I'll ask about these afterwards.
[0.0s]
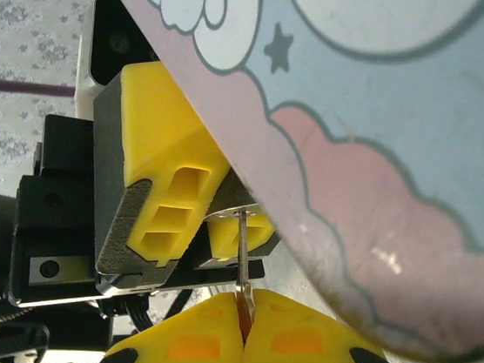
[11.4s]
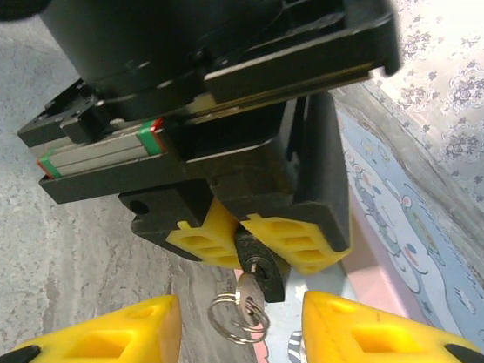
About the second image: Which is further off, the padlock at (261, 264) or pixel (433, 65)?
pixel (433, 65)

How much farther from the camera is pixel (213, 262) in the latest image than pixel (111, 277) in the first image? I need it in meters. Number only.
0.027

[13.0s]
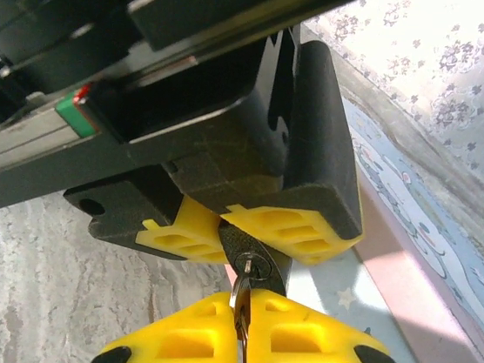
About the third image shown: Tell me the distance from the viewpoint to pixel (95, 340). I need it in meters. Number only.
0.144

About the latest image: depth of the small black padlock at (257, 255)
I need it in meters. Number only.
0.093

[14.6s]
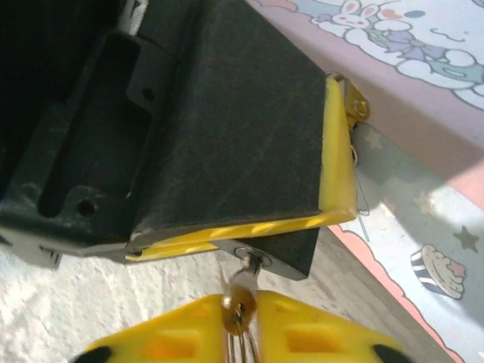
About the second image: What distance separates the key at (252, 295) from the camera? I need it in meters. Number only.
0.106

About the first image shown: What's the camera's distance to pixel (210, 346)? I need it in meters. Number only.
0.066

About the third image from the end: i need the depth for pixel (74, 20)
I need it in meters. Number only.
0.065

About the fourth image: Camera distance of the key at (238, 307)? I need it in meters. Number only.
0.084

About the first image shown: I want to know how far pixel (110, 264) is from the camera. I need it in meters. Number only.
0.097

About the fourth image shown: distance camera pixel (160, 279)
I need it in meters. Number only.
0.190

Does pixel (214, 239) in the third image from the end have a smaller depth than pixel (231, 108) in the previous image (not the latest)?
no

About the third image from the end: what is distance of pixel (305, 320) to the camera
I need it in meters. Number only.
0.090

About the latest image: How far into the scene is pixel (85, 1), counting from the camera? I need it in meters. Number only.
0.054

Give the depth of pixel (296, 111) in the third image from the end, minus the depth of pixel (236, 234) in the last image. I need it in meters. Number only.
0.024

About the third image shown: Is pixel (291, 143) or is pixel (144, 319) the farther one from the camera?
pixel (144, 319)

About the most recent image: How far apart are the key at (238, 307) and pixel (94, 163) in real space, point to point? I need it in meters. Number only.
0.049

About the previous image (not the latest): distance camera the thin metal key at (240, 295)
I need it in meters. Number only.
0.086

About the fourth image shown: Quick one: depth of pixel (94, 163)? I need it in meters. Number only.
0.059

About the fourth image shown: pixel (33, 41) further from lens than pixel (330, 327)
no

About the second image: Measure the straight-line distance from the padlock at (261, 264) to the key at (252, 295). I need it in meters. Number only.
0.012

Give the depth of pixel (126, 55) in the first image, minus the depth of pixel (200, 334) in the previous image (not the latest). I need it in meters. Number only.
0.080

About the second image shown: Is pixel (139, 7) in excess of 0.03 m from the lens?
yes

